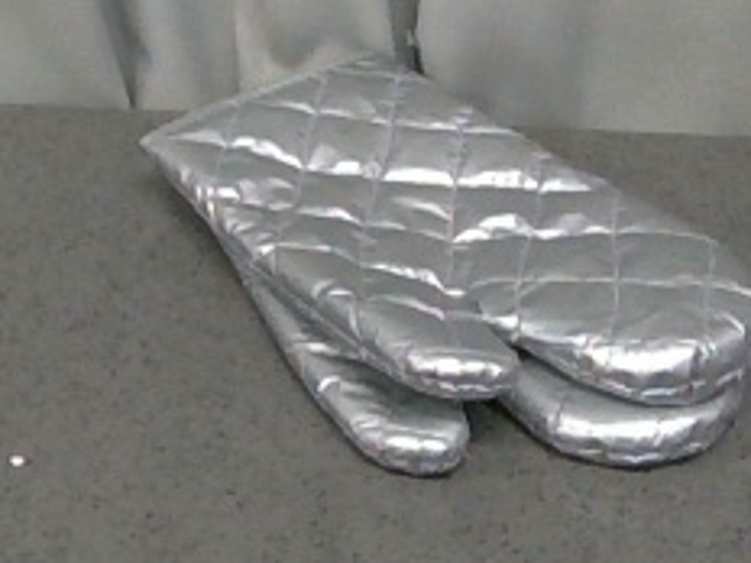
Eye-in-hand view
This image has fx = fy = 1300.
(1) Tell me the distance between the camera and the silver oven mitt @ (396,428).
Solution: roughly 478 millimetres
